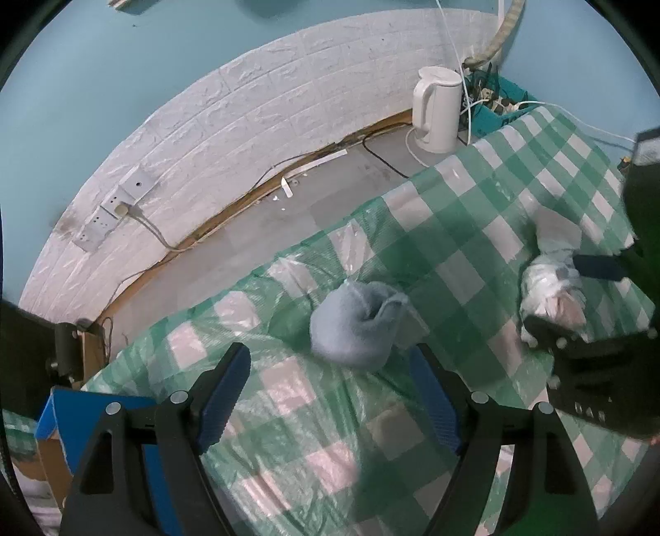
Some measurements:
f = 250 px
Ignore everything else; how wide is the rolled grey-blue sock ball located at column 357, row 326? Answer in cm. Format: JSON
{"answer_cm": 4.6}
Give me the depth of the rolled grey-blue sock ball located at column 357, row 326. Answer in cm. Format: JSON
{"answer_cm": 12.0}
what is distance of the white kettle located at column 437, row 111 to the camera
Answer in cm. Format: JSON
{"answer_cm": 52.1}
